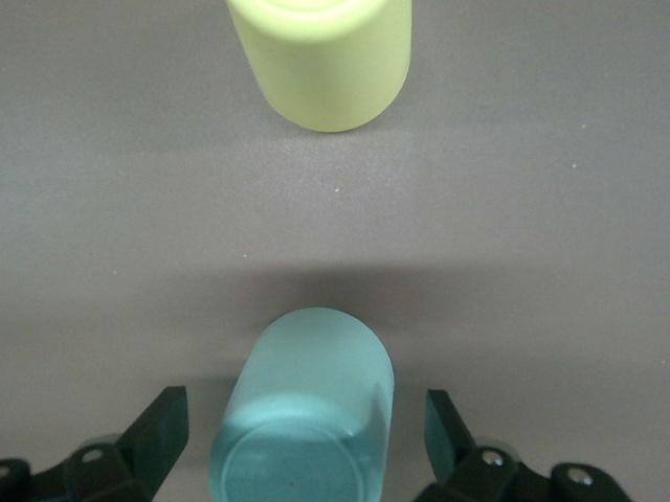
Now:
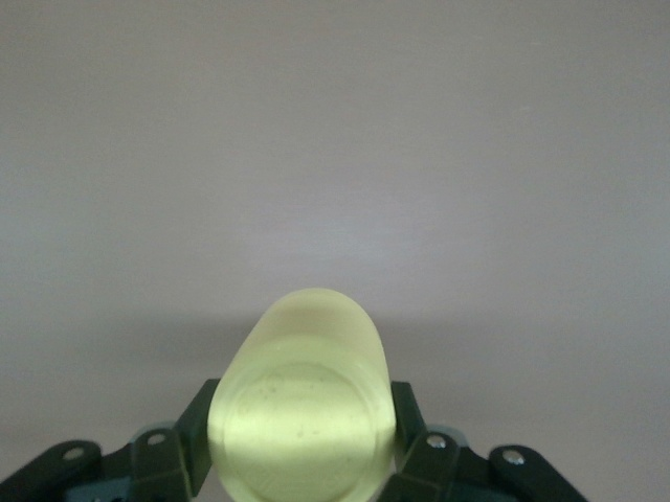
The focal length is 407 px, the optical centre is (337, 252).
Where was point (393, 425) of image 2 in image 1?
moved
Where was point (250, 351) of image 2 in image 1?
moved
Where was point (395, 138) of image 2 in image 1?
out of view
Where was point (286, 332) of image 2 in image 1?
moved
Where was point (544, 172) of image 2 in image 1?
out of view
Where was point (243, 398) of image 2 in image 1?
moved
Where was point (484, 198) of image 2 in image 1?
out of view
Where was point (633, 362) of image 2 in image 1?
[645, 75]
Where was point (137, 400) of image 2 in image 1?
out of view
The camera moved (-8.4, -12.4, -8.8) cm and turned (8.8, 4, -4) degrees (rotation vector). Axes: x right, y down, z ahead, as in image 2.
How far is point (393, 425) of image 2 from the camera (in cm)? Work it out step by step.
Same point in image 1: it moved, so can't triangulate
Estimated depth ~ 12.5 cm
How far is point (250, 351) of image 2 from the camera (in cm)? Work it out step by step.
Same point in image 1: it moved, so can't triangulate
Estimated depth ~ 12.8 cm
